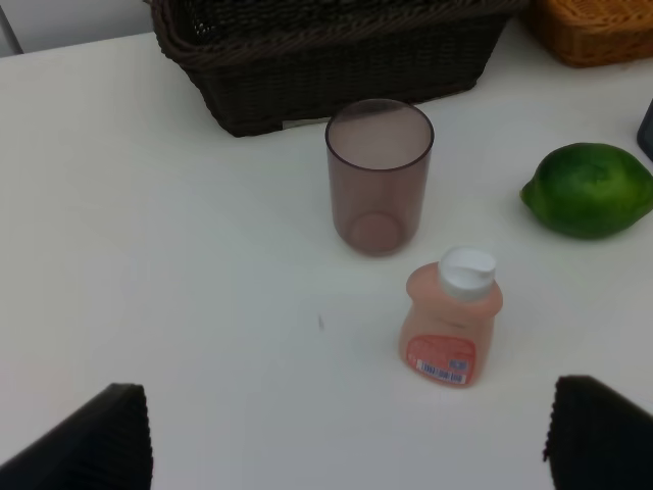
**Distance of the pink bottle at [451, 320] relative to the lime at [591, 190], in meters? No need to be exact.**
That's roughly 0.16 meters.

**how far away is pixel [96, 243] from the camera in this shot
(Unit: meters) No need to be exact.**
I'd say 0.48 meters.

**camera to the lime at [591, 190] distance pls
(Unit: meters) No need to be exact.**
Depth: 0.42 meters.

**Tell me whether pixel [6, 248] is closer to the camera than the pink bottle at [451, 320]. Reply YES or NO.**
NO.

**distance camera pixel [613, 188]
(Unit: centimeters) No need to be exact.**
I'd estimate 42 centimeters.

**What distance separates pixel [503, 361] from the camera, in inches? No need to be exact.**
The depth is 16 inches.

